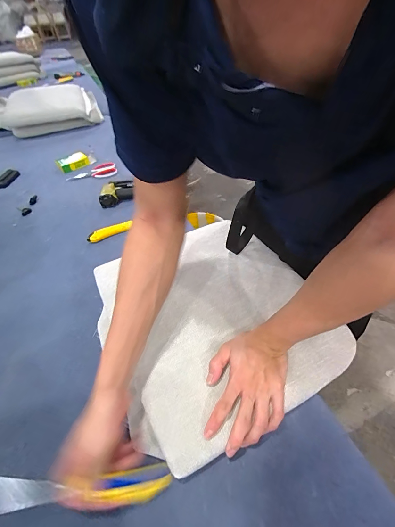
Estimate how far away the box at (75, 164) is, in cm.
115.2
